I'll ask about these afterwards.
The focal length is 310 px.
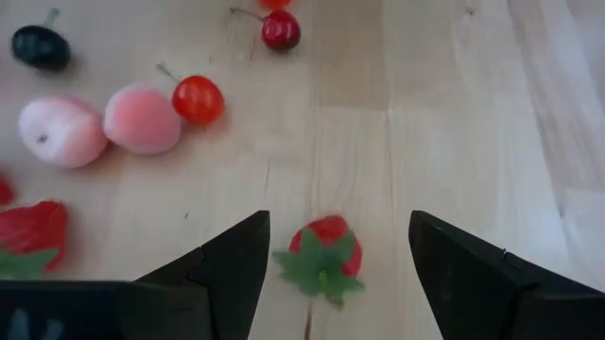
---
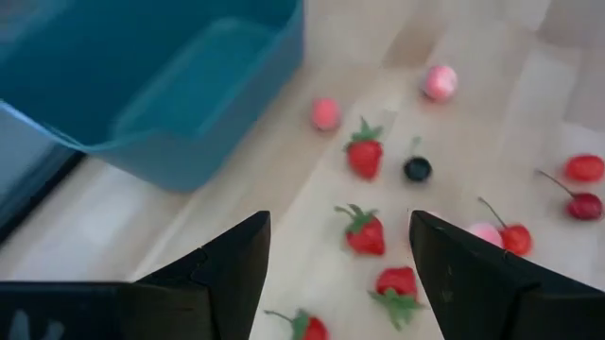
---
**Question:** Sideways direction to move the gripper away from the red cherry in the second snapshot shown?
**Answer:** left

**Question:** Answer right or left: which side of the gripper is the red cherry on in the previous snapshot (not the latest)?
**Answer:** left

